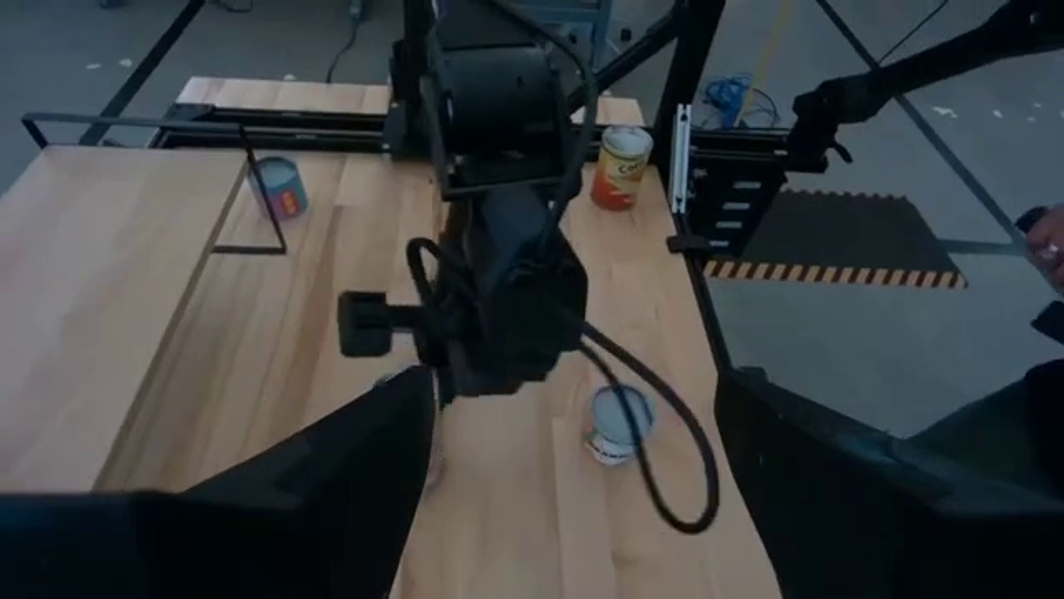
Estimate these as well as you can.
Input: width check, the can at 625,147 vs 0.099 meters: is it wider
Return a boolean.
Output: False
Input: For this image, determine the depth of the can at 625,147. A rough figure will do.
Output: 71 centimeters
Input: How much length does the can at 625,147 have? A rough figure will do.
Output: 11 centimeters
